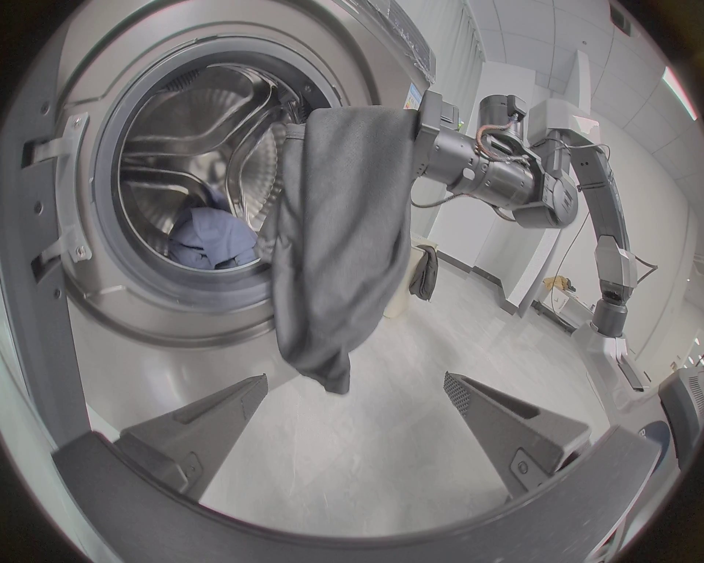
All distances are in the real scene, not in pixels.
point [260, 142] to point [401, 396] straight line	0.807 m.
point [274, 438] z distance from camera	0.325 m.
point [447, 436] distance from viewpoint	0.410 m.
